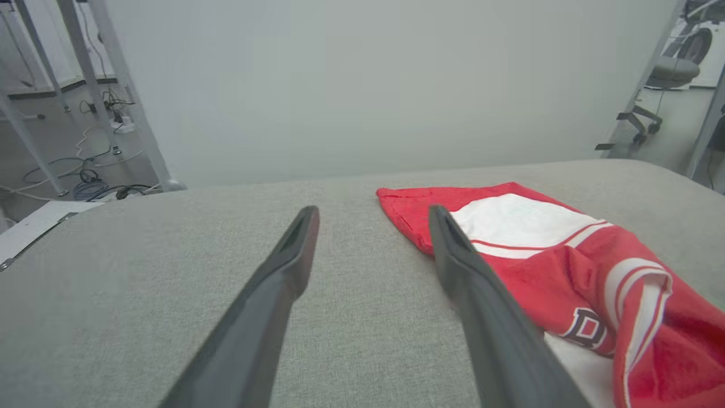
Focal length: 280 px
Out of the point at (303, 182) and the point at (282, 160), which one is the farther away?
point at (282, 160)
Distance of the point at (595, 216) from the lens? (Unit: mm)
356
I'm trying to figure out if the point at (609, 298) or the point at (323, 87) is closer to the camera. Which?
point at (609, 298)
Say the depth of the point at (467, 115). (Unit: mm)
657
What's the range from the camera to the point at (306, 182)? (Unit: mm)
427
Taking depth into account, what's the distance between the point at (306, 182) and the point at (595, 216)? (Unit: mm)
403
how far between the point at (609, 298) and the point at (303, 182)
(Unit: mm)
370
